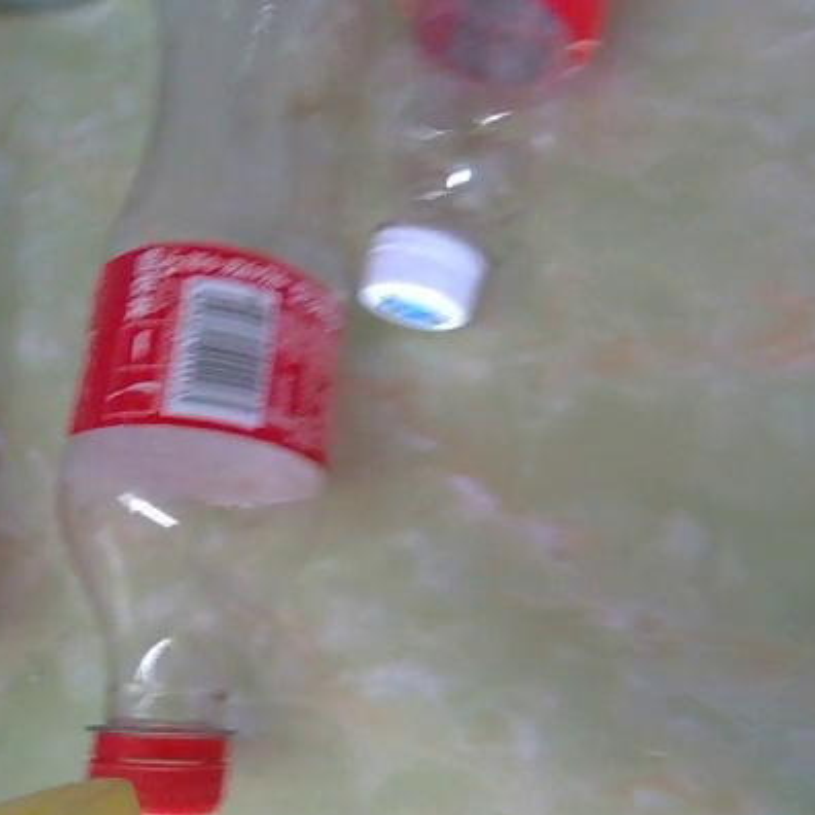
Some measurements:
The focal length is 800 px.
Question: Suppose someone at the camera is told the label at x=210, y=338 is rightward of the white cap at x=420, y=282. Were they told the truth?
Answer: No

Question: If the robot clears objects from right to left in the image, which does it pick first, the label at x=210, y=338 or the white cap at x=420, y=282?
Answer: The white cap

